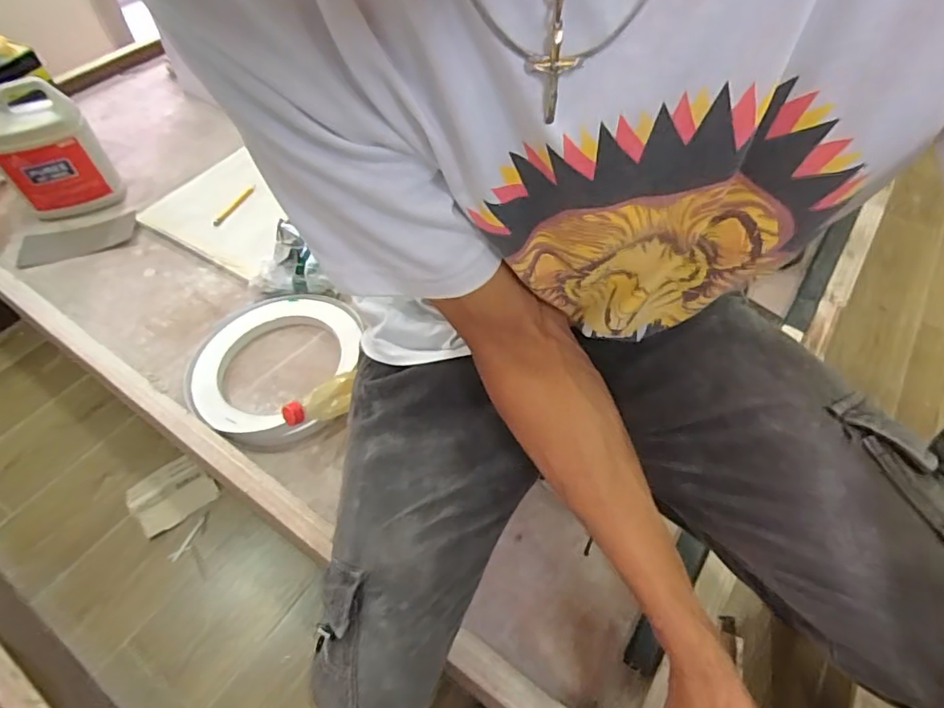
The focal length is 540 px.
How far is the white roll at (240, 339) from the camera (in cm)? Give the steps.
Opposite edges: (188, 368), (353, 368)
Real span ≈ 25.5 cm
Span in the image = 353 - 188 = 165 px
Depth = focal length · real span / span in the image = 540 · 25.5 / 165 = 83.5 cm
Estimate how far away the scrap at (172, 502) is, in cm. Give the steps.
Opposite edges: (135, 519), (205, 472)
Real span ≈ 16.9 cm
Span in the image = √((205 - 135)² + (519 - 472)²) = 84 px
Depth = focal length · real span / span in the image = 540 · 16.9 / 84 = 108.6 cm
